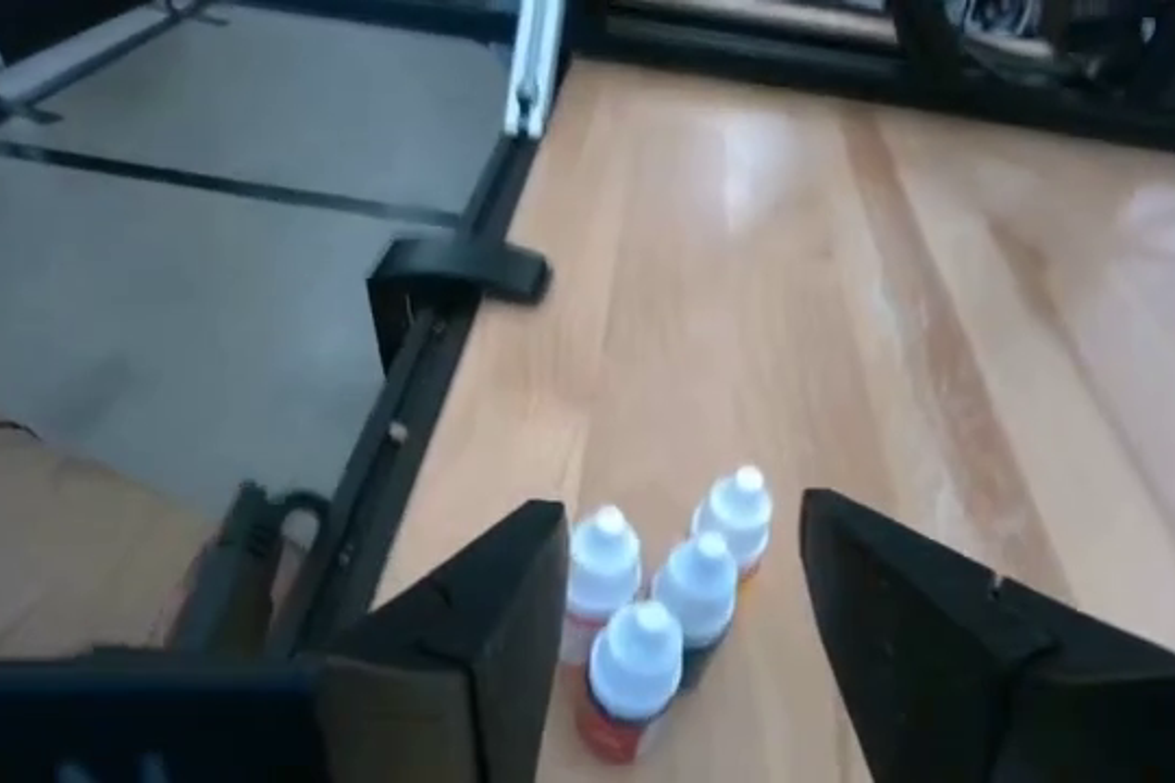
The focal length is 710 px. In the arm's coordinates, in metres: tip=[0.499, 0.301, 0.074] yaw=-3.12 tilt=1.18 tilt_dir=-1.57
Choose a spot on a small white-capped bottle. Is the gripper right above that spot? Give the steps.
Small white-capped bottle: at (638, 651)
Where the gripper would land: (664, 618)
Error right in the image ~ -0.004 m
Error up in the image ~ -0.005 m
Image right, in the arm's axes = (cos(yaw), sin(yaw)) = (cos(-3.12), sin(-3.12)) = (-1.000, -0.022)
Image up, in the arm's axes = (-sin(yaw), cos(yaw)) = (0.022, -1.000)
Move = error right * image right + error up * image up = -0.004 * (-1.000, -0.022) + (-0.005) * (0.022, -1.000) = (0.004, 0.005) m
Goal = tip + move = (0.499, 0.301) + (0.004, 0.005) = (0.503, 0.306) m
Length of the move = sqrt(0.004**2 + 0.005**2) = 0.006 m
Lined up (within 0.02 m)? 0.006 < 0.02, so yes
